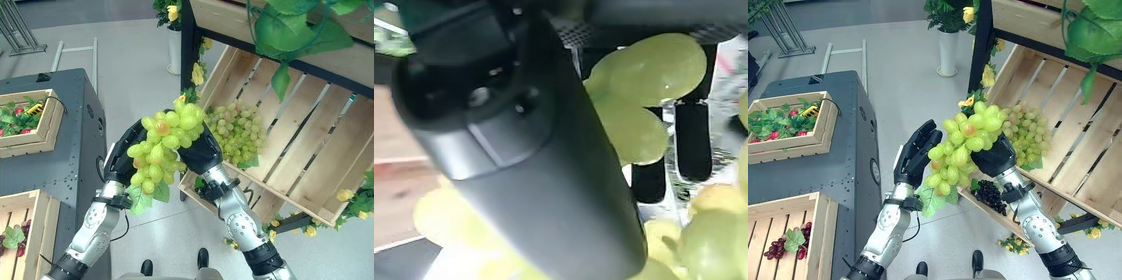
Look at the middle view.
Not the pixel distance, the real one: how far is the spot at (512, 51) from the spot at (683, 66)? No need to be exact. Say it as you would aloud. six centimetres
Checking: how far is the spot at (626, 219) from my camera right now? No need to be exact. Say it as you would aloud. eight centimetres
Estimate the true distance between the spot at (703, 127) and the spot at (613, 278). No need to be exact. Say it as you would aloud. nine centimetres
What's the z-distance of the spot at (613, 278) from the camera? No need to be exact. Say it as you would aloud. nine centimetres
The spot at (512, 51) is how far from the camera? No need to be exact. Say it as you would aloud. six centimetres
